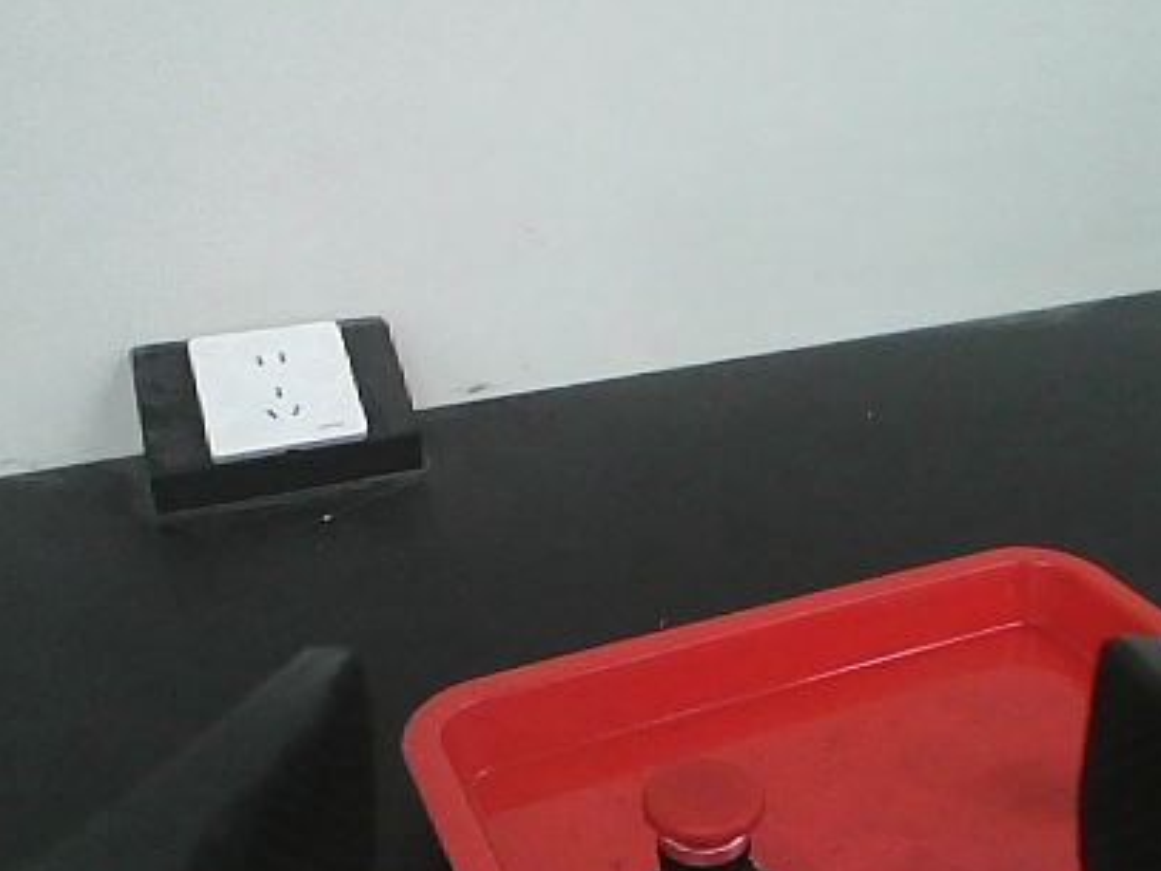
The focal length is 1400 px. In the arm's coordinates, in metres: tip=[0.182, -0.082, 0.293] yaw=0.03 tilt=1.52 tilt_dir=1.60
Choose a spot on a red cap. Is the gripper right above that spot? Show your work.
Red cap: at (701, 804)
Spot straight below the gripper: below the image
Offset right in the image ≈ -0.003 m
Offset up in the image ≈ 0.245 m
Image right, in the arm's axes = (cos(yaw), sin(yaw)) = (cos(0.03), sin(0.03)) = (1.000, 0.030)
Image up, in the arm's axes = (-sin(yaw), cos(yaw)) = (-0.030, 1.000)
Move = offset right × image right + offset up × image up = -0.003 × (1.000, 0.030) + 0.245 × (-0.030, 1.000) = (-0.010, 0.245) m
New position = tip + move = (0.182, -0.082) + (-0.010, 0.245) = (0.172, 0.163) m
Distance to move = √((-0.010)² + 0.245²) = 0.245 m
Lined up (within 0.02 m)? 0.245 ≥ 0.02, so no
